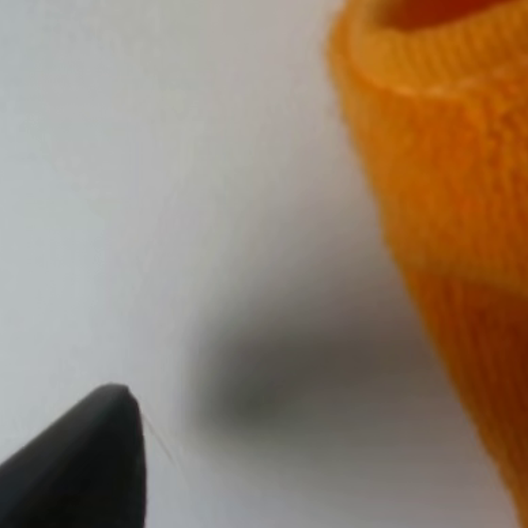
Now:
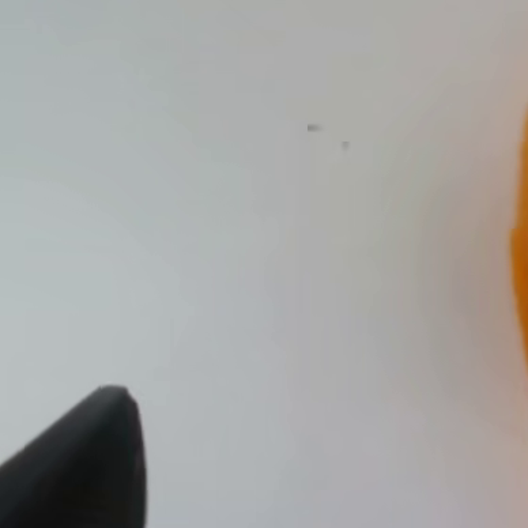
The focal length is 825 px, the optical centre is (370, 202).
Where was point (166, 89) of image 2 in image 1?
out of view
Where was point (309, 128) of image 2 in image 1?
out of view
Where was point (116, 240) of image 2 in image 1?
out of view
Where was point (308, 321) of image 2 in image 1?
[141, 260]
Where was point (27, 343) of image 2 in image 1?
out of view
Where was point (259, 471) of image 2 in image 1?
hidden
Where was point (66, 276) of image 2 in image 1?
out of view
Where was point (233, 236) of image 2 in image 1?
[4, 128]
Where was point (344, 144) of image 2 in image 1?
out of view
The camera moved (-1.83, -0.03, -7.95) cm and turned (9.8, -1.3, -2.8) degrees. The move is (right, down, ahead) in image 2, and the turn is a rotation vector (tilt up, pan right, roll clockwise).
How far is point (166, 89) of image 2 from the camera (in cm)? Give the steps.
In image 1: out of view, so can't triangulate
Depth ≈ 20.9 cm
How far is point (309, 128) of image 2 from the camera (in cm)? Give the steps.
In image 1: out of view, so can't triangulate
Depth ≈ 20.6 cm
